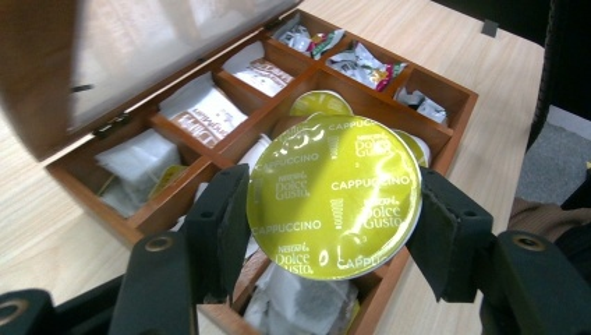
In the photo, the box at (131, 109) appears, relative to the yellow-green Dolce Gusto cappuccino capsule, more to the left.
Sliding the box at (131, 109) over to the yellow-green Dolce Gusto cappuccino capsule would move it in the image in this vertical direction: down.
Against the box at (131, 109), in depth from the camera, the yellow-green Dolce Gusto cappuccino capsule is closer.
